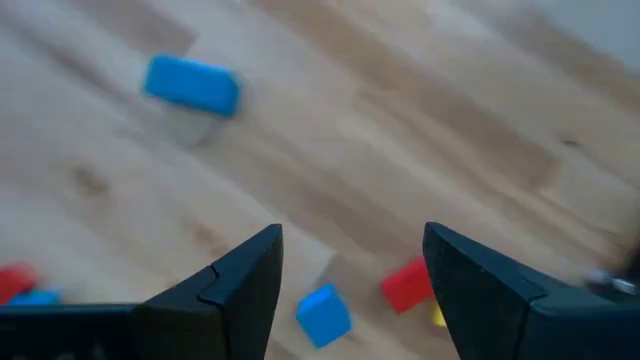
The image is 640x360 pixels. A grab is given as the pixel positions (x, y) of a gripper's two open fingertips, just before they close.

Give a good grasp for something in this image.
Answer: [[192, 124], [206, 60]]

